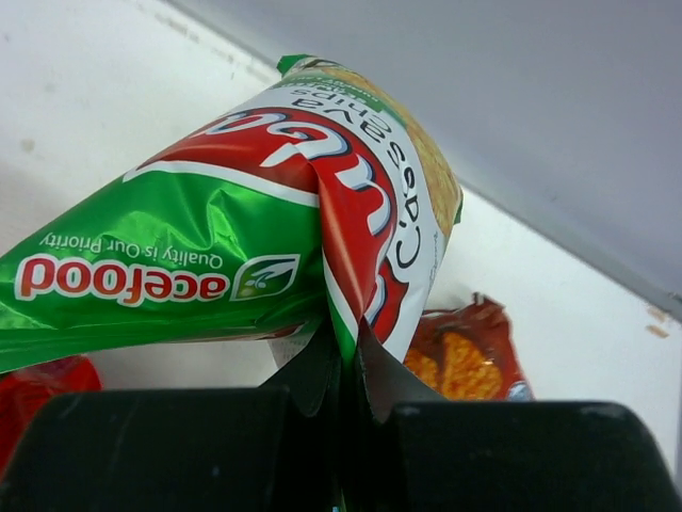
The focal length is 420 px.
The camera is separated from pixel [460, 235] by 0.39 m.
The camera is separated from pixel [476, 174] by 0.42 m.
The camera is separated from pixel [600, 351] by 0.42 m.
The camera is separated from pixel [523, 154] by 0.39 m.
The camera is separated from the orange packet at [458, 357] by 0.29 m.
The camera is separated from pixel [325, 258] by 0.11 m.
